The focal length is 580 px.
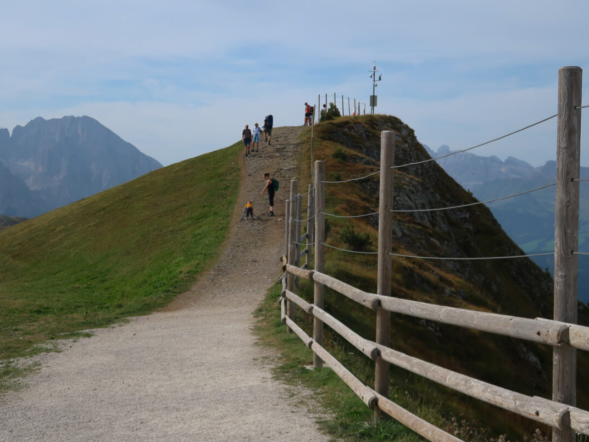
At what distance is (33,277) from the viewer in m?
33.4

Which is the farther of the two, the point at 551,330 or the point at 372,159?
the point at 372,159

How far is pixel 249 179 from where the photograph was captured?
4092 centimetres

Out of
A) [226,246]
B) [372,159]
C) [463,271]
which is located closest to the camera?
[226,246]

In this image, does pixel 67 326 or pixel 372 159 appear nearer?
pixel 67 326

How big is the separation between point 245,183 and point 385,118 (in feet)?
72.9

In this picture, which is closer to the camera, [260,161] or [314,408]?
[314,408]

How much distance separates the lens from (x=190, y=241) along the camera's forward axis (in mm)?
30990

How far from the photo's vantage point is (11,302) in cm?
2323

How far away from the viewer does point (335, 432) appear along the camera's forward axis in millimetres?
6997

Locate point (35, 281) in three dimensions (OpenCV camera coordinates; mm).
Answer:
(-14409, 3344, 32332)

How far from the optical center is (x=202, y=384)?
9850 mm

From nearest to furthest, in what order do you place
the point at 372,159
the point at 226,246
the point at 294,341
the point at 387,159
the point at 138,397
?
the point at 387,159 < the point at 138,397 < the point at 294,341 < the point at 226,246 < the point at 372,159

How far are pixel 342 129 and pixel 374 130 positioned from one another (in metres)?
4.64

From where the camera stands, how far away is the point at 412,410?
768 centimetres

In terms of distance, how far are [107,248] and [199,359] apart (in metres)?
24.4

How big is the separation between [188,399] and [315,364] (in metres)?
2.52

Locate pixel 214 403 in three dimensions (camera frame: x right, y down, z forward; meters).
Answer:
(-1.18, 2.70, 8.56)

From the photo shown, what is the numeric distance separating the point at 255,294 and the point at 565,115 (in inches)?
701

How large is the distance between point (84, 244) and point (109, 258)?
5.22 meters

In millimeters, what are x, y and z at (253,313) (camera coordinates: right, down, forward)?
(-1298, 2886, 18106)

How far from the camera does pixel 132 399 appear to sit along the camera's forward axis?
29.4 ft

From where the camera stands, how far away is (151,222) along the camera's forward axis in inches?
1451
